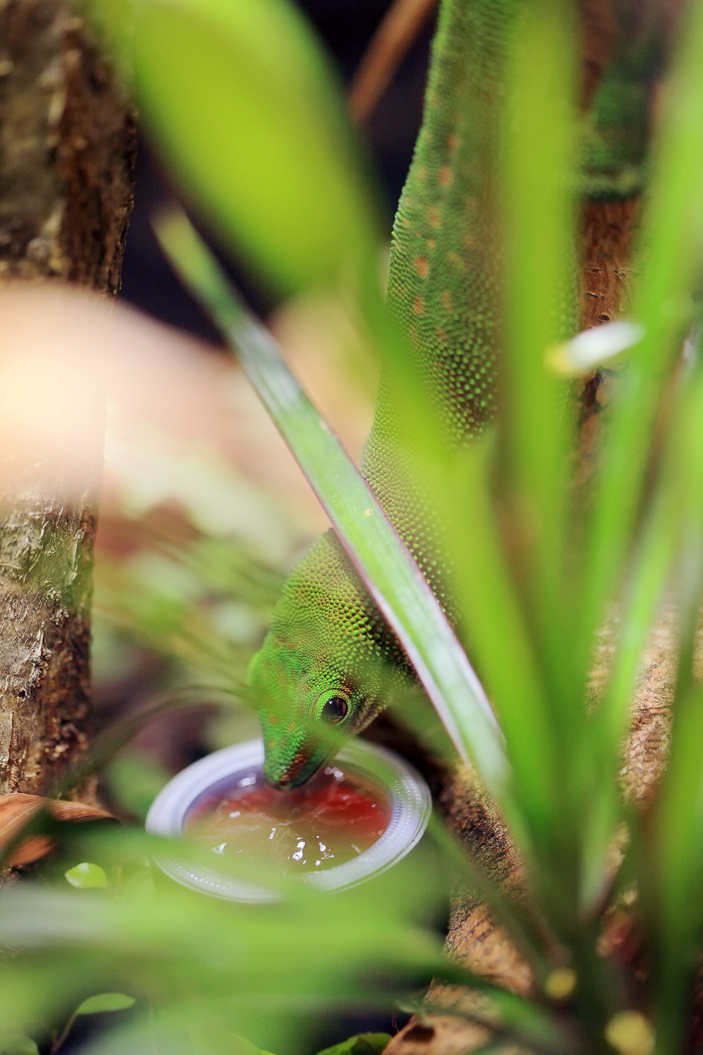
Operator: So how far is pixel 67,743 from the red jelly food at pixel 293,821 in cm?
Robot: 3 cm
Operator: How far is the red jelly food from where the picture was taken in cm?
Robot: 14 cm
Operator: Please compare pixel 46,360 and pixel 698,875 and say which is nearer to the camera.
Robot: Pixel 698,875
